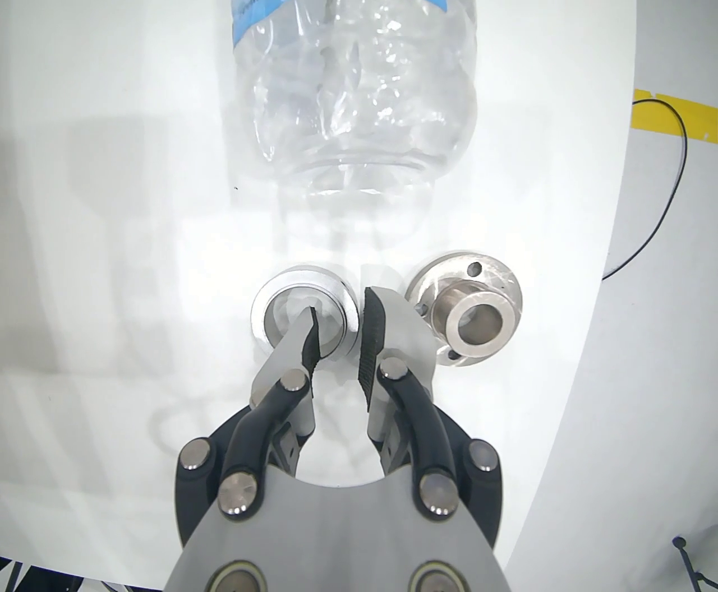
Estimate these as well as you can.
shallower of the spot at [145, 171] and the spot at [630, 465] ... the spot at [145, 171]
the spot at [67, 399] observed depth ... 15.5 centimeters
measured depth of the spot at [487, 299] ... 11.7 centimeters
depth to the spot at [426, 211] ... 12.4 centimeters
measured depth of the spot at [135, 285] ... 13.4 centimeters
